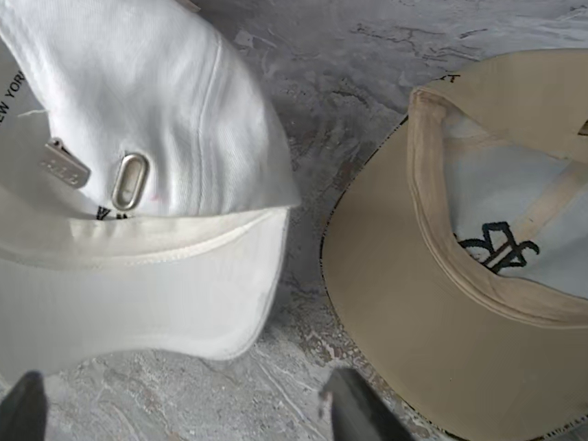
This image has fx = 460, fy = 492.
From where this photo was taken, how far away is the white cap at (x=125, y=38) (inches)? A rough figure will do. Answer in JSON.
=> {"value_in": 7}
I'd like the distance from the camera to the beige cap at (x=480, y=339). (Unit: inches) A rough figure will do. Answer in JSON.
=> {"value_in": 14}
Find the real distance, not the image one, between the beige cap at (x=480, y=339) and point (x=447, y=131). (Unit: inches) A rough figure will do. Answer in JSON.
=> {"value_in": 6}
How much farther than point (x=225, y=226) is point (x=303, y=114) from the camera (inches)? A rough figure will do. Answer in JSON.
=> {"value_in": 8}
